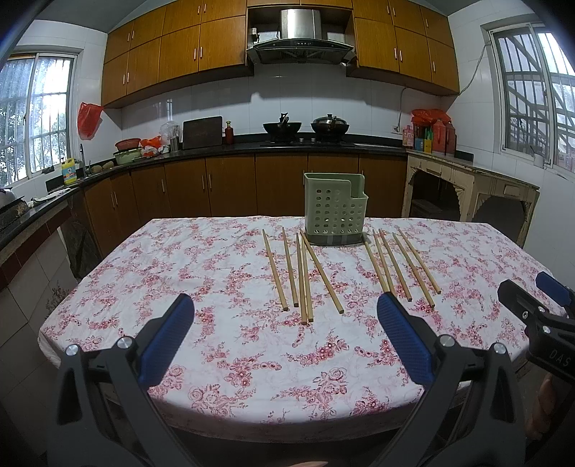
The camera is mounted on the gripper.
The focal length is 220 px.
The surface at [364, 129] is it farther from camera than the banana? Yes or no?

No banana in view

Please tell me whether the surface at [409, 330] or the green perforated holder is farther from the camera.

green perforated holder

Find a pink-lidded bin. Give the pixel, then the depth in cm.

Can't see any pink-lidded bin

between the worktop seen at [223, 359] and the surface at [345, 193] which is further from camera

surface at [345, 193]

